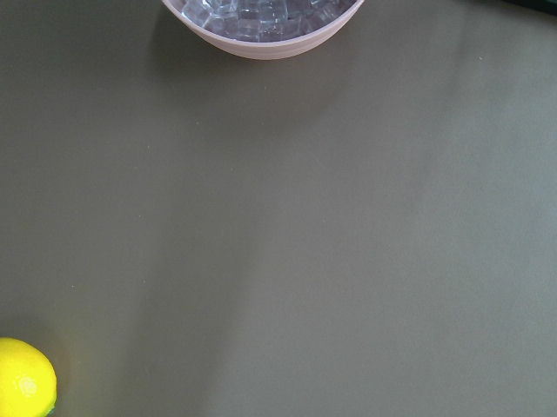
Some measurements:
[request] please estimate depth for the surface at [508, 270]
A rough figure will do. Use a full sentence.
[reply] The camera sees the surface at [508, 270] at a depth of 38 centimetres.
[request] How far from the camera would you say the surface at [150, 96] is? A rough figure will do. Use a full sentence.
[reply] Judging by eye, the surface at [150, 96] is 41 centimetres from the camera.
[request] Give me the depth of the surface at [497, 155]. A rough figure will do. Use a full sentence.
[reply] The camera sees the surface at [497, 155] at a depth of 39 centimetres.
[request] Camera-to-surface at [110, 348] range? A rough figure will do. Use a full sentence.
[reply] Seen from the camera, the surface at [110, 348] lies at a depth of 39 centimetres.
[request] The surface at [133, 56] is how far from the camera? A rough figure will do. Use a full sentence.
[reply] From where the picture was taken, the surface at [133, 56] is about 41 centimetres away.
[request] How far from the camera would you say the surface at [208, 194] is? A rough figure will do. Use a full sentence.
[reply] The camera sees the surface at [208, 194] at a depth of 40 centimetres.
